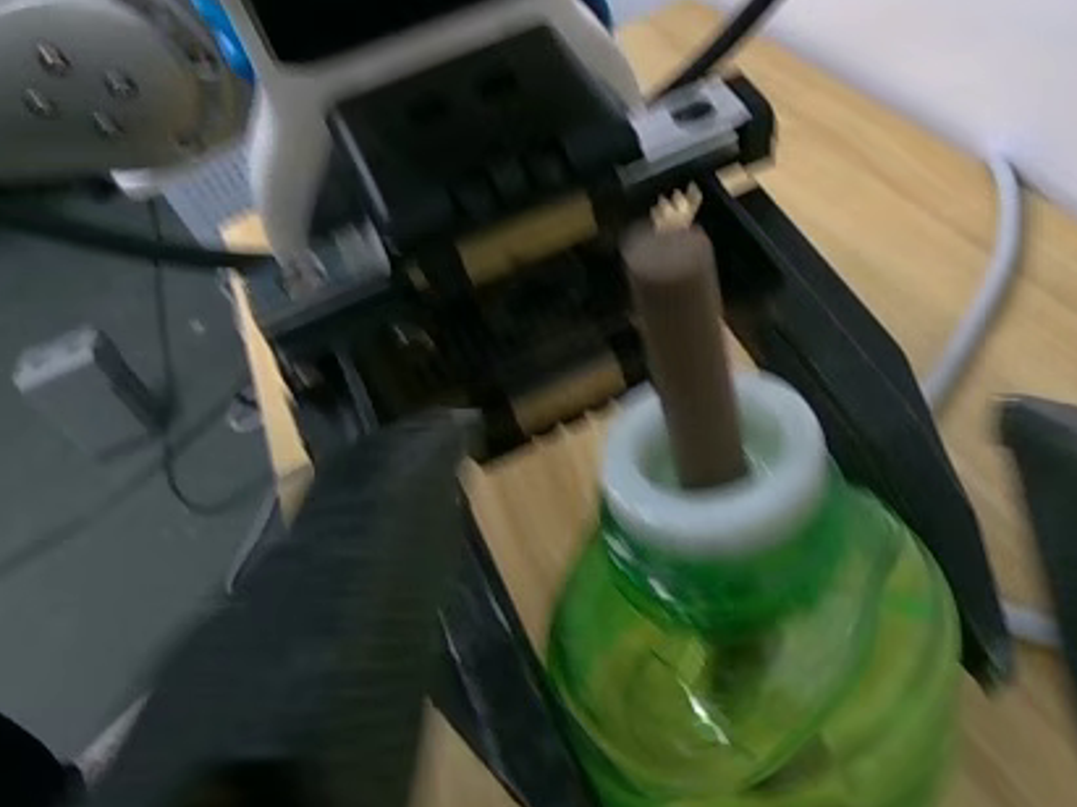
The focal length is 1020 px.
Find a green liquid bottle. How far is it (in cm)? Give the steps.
Location: (750, 658)
Endpoints: (572, 733), (926, 556)
Size in the image = √((926 − 572)² + (733 − 556)²) = 396 px
True size ≈ 4.6 cm
Depth = focal length × true size / size in the image = 1020 × 4.6 / 396 = 11.8 cm
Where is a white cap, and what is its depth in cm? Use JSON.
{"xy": [735, 520], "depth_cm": 10.1}
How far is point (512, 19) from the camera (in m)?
0.14
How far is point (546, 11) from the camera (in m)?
0.14
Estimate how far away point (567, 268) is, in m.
0.15
